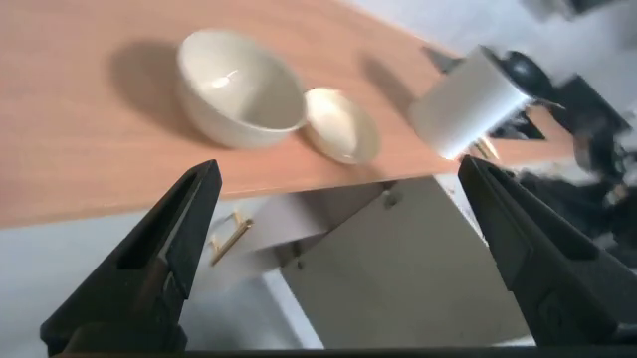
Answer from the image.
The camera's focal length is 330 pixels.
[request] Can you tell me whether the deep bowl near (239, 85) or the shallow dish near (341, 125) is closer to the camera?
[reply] deep bowl
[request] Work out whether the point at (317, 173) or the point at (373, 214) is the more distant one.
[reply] point at (373, 214)
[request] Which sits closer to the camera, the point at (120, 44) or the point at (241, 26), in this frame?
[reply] point at (120, 44)
